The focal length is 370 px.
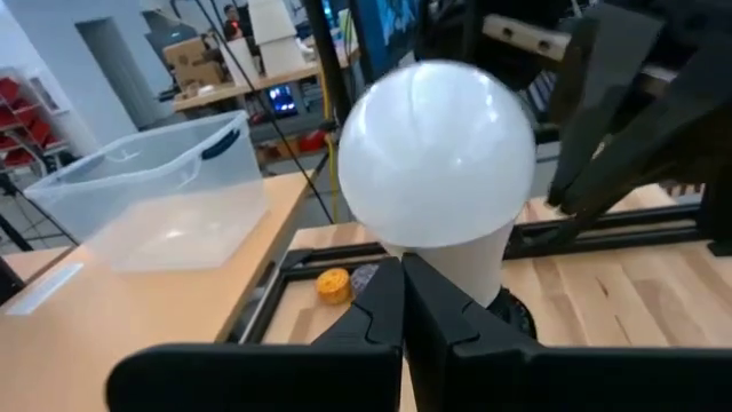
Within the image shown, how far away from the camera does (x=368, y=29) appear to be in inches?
33.27

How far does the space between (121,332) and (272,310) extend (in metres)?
0.31

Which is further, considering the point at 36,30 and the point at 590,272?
the point at 36,30

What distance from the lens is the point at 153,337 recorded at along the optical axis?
68.5cm

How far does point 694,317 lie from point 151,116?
20.104 feet

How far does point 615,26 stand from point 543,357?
167mm

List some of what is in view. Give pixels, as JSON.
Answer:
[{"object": "dark socket", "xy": [510, 311]}]

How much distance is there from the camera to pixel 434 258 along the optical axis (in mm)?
116

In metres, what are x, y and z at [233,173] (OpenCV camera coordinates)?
(-0.318, -0.084, 0.870)

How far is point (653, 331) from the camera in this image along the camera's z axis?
50.2cm

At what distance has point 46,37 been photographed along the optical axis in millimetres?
4511

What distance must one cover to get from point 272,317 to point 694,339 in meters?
0.65

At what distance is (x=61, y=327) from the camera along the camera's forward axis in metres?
0.78

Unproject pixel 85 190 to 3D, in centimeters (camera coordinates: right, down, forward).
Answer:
(-59.4, -3.9, 76.5)

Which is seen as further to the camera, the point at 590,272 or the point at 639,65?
the point at 590,272

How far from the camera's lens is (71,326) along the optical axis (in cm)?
77.8

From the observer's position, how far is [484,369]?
0.05 m

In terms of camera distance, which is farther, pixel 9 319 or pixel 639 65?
pixel 9 319
